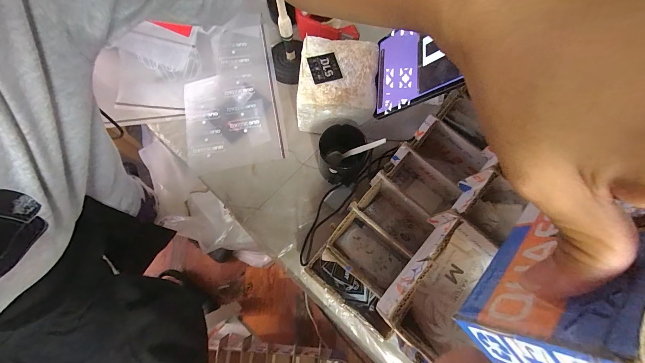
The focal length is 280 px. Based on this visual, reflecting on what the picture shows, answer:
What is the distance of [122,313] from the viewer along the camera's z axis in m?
0.33

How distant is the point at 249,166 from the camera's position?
0.55 m

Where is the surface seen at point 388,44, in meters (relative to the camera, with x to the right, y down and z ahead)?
(0.119, -0.245, 0.496)

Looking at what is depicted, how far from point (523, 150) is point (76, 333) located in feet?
1.57

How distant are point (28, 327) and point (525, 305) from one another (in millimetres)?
505

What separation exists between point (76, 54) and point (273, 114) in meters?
0.38

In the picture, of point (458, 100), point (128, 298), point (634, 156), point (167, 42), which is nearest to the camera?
point (634, 156)

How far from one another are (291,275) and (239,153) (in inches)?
33.06

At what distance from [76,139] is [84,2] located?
14.4cm

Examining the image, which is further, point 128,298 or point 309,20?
point 309,20

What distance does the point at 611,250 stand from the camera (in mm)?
90

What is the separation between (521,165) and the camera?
95 mm

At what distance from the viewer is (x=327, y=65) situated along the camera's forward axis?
47.7cm

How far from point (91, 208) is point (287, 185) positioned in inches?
12.15

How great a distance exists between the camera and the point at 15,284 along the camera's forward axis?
310mm

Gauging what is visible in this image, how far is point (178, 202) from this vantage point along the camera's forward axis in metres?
0.83

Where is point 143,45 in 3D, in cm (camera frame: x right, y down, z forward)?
(-37.3, -28.3, 57.5)

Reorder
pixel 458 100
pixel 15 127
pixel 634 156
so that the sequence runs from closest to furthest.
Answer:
pixel 634 156 → pixel 15 127 → pixel 458 100

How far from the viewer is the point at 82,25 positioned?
200 millimetres

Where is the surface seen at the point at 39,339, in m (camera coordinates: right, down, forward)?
(-0.340, 0.190, 0.331)

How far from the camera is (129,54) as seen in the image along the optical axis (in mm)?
573

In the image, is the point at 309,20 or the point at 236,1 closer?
the point at 236,1

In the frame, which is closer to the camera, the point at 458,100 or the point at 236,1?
the point at 236,1
